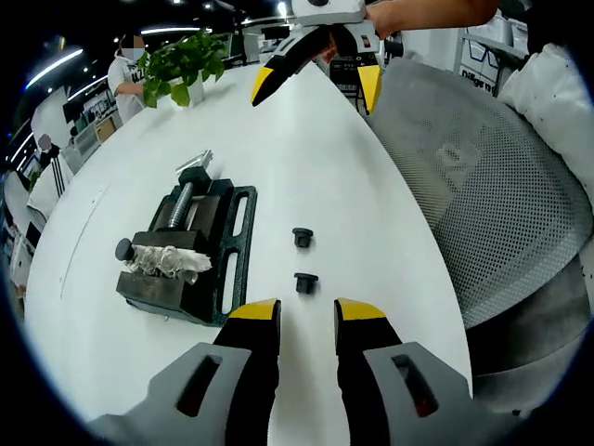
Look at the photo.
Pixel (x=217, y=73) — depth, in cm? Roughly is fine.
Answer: 53 cm
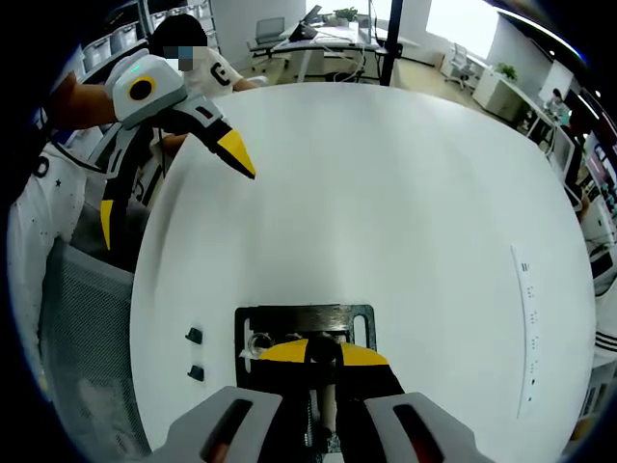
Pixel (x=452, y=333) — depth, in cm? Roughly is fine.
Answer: 18 cm
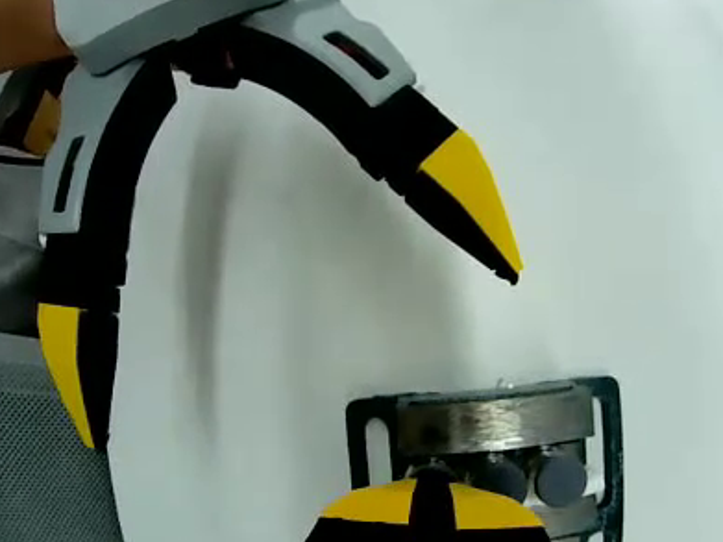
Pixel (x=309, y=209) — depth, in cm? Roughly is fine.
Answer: 23 cm
